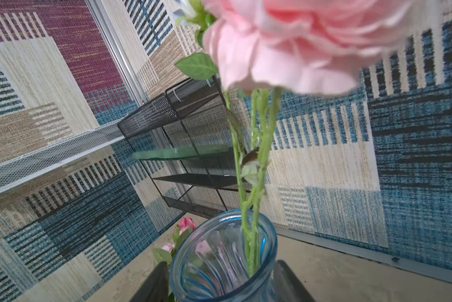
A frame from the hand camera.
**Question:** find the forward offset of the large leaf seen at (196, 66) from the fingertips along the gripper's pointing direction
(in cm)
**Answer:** 18.8 cm

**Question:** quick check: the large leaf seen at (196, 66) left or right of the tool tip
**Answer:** left

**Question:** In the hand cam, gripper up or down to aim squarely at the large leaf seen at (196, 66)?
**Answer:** up

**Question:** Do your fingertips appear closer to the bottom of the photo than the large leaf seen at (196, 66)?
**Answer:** yes

